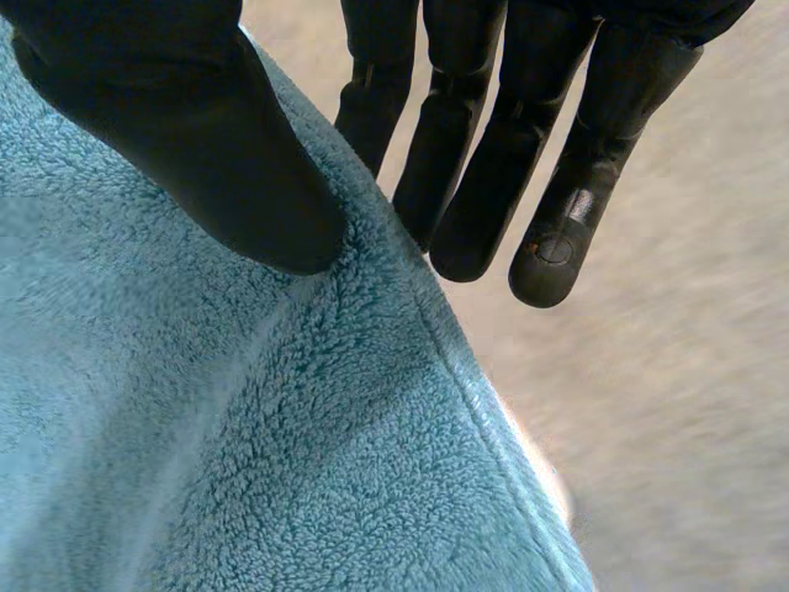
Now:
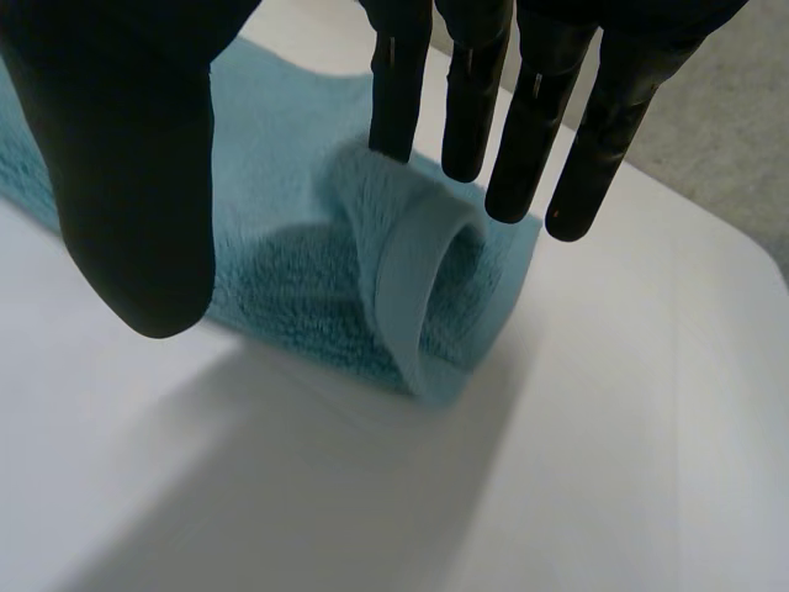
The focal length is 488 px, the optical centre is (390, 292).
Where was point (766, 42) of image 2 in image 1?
[600, 367]
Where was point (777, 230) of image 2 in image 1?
[580, 491]
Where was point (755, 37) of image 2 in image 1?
[595, 361]
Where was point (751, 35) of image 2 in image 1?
[593, 358]
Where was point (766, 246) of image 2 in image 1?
[570, 498]
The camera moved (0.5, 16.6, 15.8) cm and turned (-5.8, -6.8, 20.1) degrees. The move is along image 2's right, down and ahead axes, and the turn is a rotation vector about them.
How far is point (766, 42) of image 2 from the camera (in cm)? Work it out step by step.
In image 1: (600, 367)
Lens distortion: small
With the camera's turn undone = (600, 367) rotated by (5.8, 6.8, -20.1) degrees = (676, 230)
Parallax in y = 230 - 42 = 188 px
Pixels from centre = 230 - 292 = -62 px
Depth = (focal length * move down - pixels from centre * move ahead) / parallax = (488 * 16.6 - (-62) * 15.8) / 188 = (8100.8 - (-979.6)) / 188 = 9080.4 / 188 = 48.3 cm
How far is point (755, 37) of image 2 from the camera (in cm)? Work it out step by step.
In image 1: (595, 361)
Lens distortion: small
With the camera's turn undone = (595, 361) rotated by (5.8, 6.8, -20.1) degrees = (669, 225)
Parallax in y = 225 - 37 = 188 px
Pixels from centre = 225 - 292 = -67 px
Depth = (focal length * move down - pixels from centre * move ahead) / parallax = (488 * 16.6 - (-67) * 15.8) / 188 = (8100.8 - (-1058.6)) / 188 = 9159.4 / 188 = 48.7 cm
